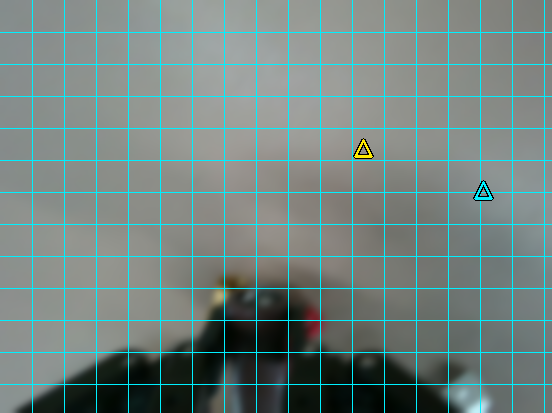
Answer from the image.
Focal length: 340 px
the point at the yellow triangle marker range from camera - 8in
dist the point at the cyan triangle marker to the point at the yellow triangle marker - 3in
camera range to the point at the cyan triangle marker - 8in
